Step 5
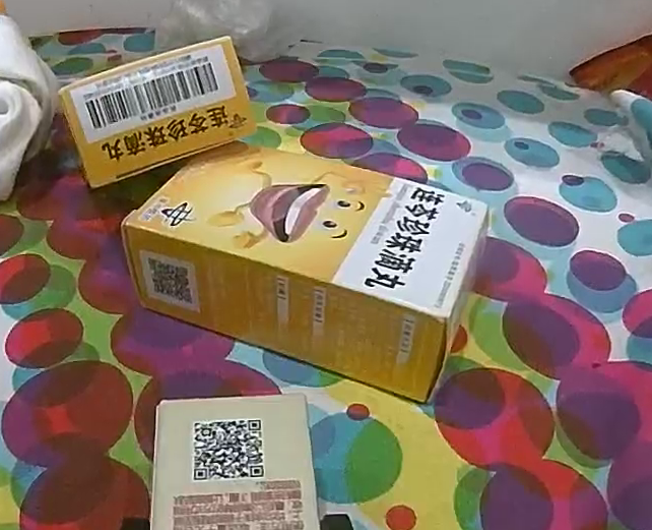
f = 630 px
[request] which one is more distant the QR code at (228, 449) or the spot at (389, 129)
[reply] the spot at (389, 129)
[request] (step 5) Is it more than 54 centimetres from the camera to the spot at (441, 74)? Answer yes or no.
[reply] no
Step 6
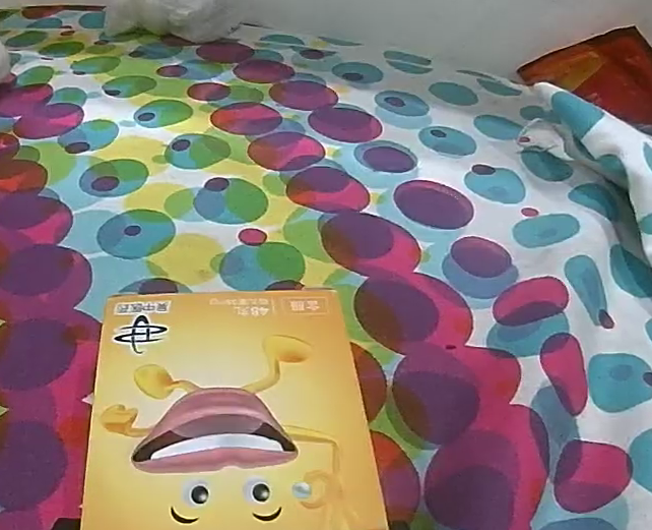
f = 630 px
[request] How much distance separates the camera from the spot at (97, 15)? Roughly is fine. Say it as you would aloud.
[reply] thirty-three centimetres
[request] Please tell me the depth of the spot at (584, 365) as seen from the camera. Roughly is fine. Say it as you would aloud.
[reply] sixteen centimetres
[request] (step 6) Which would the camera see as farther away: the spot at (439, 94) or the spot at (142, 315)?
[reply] the spot at (439, 94)
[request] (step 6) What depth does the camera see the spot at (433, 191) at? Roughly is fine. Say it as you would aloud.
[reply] twenty-two centimetres
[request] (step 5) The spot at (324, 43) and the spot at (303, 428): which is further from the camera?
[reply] the spot at (324, 43)
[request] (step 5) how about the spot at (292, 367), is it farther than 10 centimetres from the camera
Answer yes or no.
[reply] yes
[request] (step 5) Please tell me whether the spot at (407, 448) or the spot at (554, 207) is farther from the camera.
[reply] the spot at (554, 207)
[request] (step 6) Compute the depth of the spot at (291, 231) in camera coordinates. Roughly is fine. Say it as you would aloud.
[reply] nineteen centimetres
